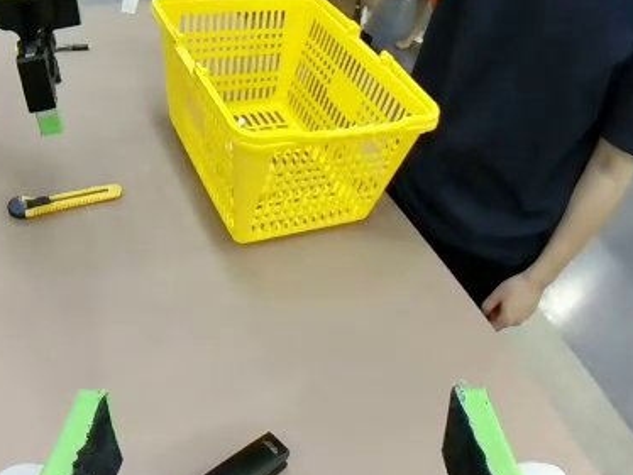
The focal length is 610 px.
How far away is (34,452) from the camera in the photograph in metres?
0.497

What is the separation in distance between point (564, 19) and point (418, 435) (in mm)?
533

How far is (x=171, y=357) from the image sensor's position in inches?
23.88

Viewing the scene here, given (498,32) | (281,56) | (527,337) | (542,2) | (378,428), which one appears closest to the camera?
(378,428)

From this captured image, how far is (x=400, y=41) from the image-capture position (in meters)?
3.317

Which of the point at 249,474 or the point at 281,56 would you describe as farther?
the point at 281,56

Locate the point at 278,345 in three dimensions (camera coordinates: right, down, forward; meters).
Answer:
(-0.040, 0.115, 0.646)

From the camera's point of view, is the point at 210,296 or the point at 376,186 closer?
the point at 210,296

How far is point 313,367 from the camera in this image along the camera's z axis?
0.635 meters

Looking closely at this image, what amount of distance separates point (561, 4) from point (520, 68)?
0.109 metres

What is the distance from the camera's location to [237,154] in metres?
0.604

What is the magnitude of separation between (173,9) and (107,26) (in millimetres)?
364

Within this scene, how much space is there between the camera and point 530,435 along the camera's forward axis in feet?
2.050

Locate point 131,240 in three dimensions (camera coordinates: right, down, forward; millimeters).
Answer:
(-218, 5, 703)

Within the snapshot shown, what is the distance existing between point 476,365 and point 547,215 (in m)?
0.333

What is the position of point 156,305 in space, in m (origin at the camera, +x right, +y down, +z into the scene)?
(-0.172, 0.074, 0.647)

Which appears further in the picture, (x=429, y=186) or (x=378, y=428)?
(x=429, y=186)

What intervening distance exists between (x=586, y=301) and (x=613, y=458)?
672mm

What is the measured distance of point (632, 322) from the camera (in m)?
2.175

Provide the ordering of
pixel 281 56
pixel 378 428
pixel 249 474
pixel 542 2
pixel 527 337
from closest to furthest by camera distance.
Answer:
pixel 249 474 < pixel 378 428 < pixel 542 2 < pixel 281 56 < pixel 527 337

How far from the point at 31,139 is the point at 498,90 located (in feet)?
2.168

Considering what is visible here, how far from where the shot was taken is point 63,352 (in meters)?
0.579

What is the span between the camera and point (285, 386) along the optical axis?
0.611m
